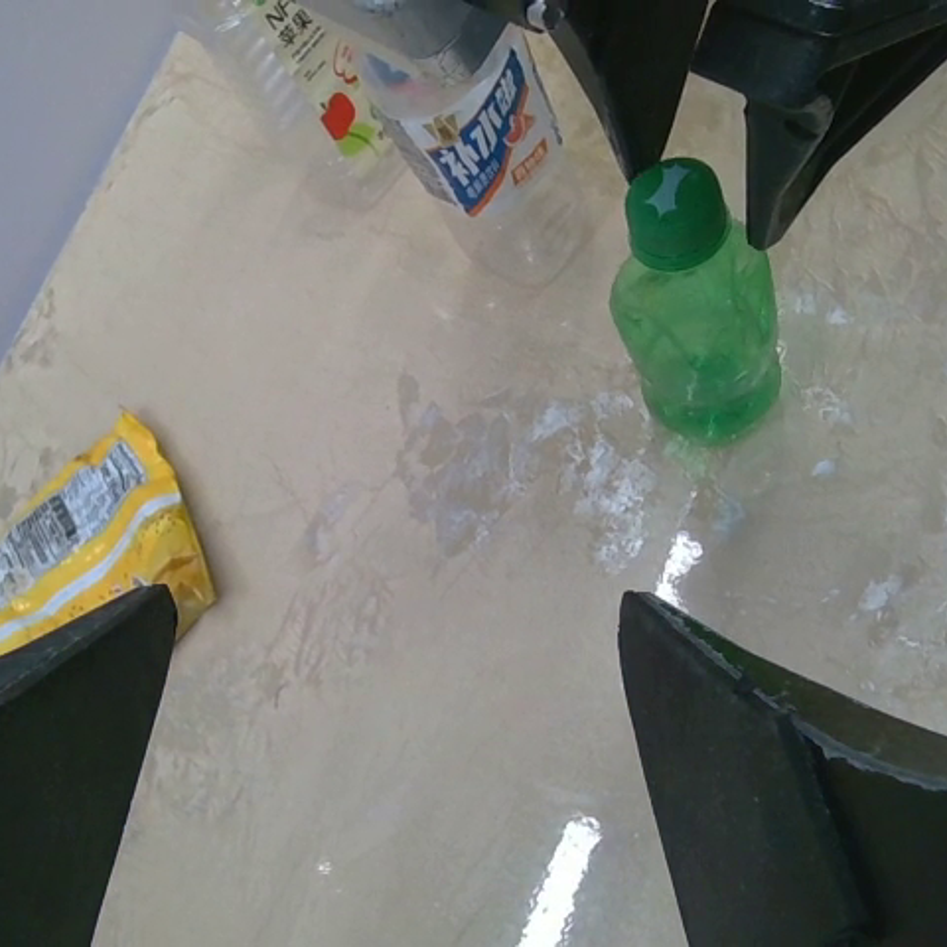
**Question:** If the two objects were actually the same size, which would look bigger in the image, the green bottle near <691, 296> or the yellow snack packet near <109, 527>? Format: JSON
**Answer:** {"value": "the green bottle"}

**Question:** If objects were handed over in order from the top of the image to the bottom, which of the yellow snack packet near <109, 527> or the green bottle near <691, 296> would be handed over first? Format: JSON
**Answer:** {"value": "the green bottle"}

**Question:** Which of the yellow snack packet near <109, 527> or the green bottle near <691, 296> would a wiper moving upward from the image's bottom border reach sooner? Format: JSON
**Answer:** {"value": "the yellow snack packet"}

**Question:** If a pointer landed on the yellow snack packet near <109, 527> when it was meant for the green bottle near <691, 296>, which direction would correct it, left or right? Format: JSON
**Answer:** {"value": "right"}

**Question:** If the image is cropped to the columns between its left edge and the yellow snack packet near <109, 527>'s center, is the green bottle near <691, 296>'s center inside the crop? Format: JSON
**Answer:** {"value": "no"}

**Question:** Mirror this picture across its horizontal midline: is the green cap near <673, 206> now right or left of centre? Format: JSON
**Answer:** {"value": "right"}

